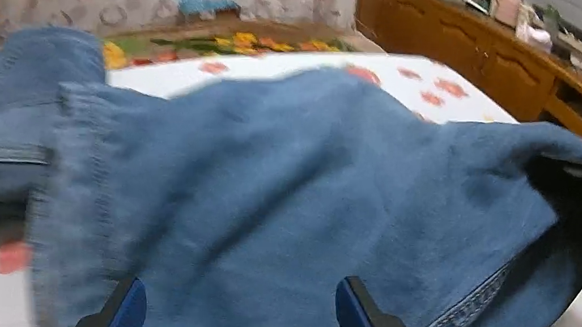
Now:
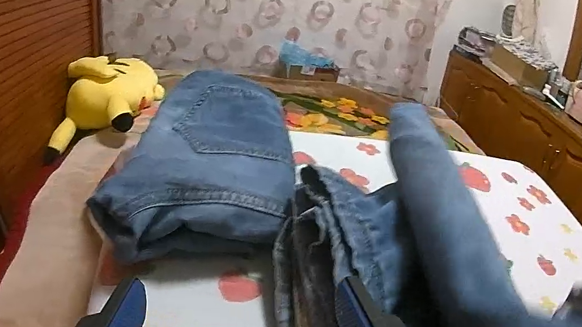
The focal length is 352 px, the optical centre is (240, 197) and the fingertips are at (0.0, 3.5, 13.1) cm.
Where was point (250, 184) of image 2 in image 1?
[10, 135]
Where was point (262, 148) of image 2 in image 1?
[48, 93]
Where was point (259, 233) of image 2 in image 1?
[17, 188]
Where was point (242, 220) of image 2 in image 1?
out of view
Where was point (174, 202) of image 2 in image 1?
out of view
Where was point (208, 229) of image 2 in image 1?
out of view
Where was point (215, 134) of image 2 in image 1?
[8, 92]
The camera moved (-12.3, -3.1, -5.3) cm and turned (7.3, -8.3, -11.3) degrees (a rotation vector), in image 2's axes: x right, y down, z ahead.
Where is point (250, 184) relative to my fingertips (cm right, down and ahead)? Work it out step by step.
Same point in image 1: (10, 135)
Lens distortion: too large to triangulate
Depth by eye ≈ 26.9 cm
Right of the camera = (x - centre x) * depth / focal length = (250 - 240) * 26.9 / 352 = 0.8 cm
Down from the camera = (y - centre y) * depth / focal length = (184 - 197) * 26.9 / 352 = -1.0 cm
Offset = (right, down, depth) - fingertips = (0.8, -1.0, 26.9) - (0.0, 3.5, 13.1) = (0.8, -4.5, 13.8) cm
Between the fingers? no
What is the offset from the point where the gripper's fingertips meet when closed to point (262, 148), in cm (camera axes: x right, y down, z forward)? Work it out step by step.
Same point in image 1: (48, 93)
Lens distortion: too large to triangulate
Depth by eye ≈ 32.6 cm
Right of the camera = (x - centre x) * depth / focal length = (262 - 240) * 32.6 / 352 = 2.0 cm
Down from the camera = (y - centre y) * depth / focal length = (148 - 197) * 32.6 / 352 = -4.5 cm
Offset = (right, down, depth) - fingertips = (2.0, -4.5, 32.6) - (0.0, 3.5, 13.1) = (2.0, -8.0, 19.5) cm
Between the fingers? no
